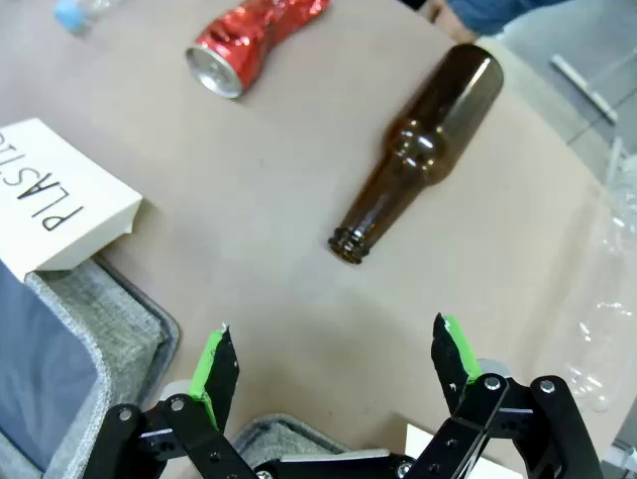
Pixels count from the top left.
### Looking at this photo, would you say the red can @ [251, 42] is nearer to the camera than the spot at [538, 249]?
yes

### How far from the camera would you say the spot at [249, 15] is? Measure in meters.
Its depth is about 0.226 m.

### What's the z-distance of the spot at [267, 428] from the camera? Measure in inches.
It's 9.1 in away.

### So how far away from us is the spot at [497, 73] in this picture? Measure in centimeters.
I'd estimate 24.2 cm.

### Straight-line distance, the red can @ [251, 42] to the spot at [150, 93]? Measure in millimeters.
About 93 mm.

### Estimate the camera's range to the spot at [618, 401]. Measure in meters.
Around 0.278 m.

